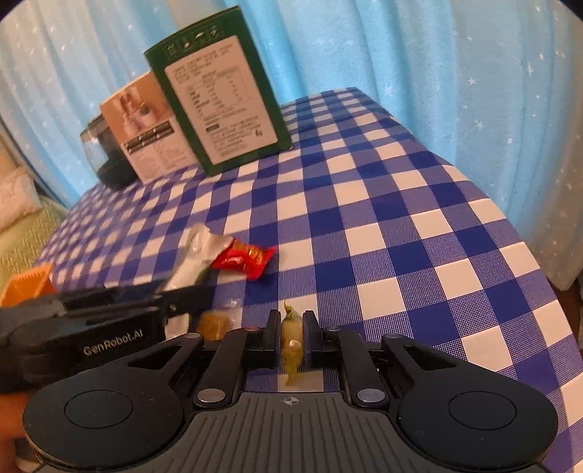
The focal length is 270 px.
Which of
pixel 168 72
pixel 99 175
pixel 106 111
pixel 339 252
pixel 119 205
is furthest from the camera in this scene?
pixel 99 175

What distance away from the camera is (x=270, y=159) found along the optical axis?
33.1 cm

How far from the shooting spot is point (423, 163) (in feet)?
0.775

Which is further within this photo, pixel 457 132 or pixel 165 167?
pixel 457 132

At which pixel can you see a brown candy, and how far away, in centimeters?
(213, 322), 17.9 centimeters

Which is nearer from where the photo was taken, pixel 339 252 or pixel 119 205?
pixel 339 252

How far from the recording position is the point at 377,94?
0.522 m

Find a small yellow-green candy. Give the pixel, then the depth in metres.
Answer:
[292, 338], 0.122 metres

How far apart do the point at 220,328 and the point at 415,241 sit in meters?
0.153

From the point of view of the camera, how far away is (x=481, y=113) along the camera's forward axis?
17.81 inches

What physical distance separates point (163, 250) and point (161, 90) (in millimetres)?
196

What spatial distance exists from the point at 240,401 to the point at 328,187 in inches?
8.95

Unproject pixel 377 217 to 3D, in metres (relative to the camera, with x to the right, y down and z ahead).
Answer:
(0.070, -0.028, 0.213)

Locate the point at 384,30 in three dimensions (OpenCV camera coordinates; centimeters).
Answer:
(20.1, -47.9, 41.6)

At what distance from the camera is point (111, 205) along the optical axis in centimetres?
44.9

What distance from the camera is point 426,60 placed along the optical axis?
41.9 centimetres

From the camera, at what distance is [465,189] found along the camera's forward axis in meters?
0.202

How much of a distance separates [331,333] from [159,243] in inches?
9.96

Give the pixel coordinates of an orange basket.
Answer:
(29, 284)

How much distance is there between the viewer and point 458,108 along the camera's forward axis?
18.82 inches

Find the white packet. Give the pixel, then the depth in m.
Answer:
[193,255], 0.214 m
